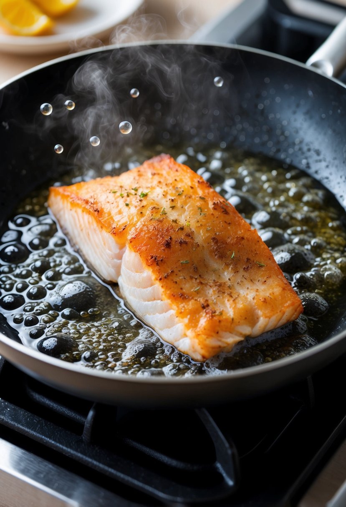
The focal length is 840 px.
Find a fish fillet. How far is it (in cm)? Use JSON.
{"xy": [178, 256], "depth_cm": 43.4}
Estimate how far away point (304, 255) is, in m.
0.476
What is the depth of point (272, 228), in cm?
49.4
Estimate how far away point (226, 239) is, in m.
0.443
